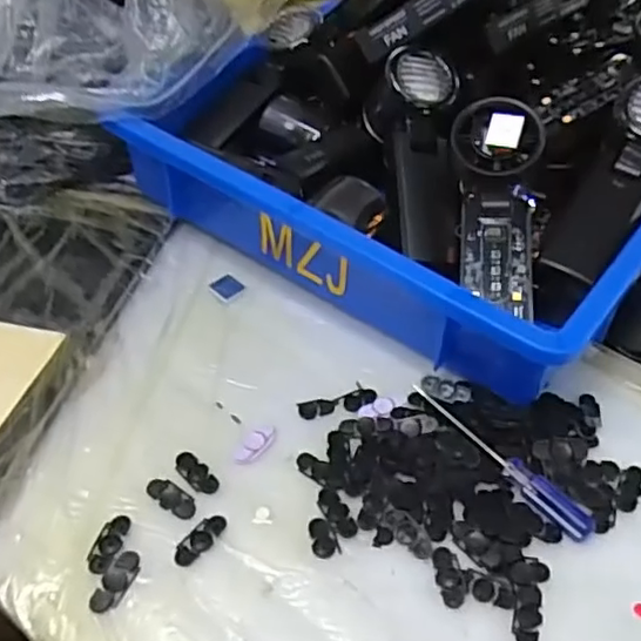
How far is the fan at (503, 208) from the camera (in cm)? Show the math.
Edge pixels: (501, 97), (487, 301)
Actual size ~ 12.7 cm
Size in the image = sqrt((501 - 487)**2 + (301 - 97)**2) = 204 px
Focal length ~ 710 px
Distance = focal length * actual size / size in the image = 710 * 12.7 / 204 = 44.2 cm
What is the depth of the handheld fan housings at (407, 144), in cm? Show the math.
Edge pixels: (413, 47), (410, 258)
Actual size ~ 15.0 cm
Size in the image = sqrt((413 - 410)**2 + (258 - 47)**2) = 211 px
Distance = focal length * actual size / size in the image = 710 * 15.0 / 211 = 50.5 cm
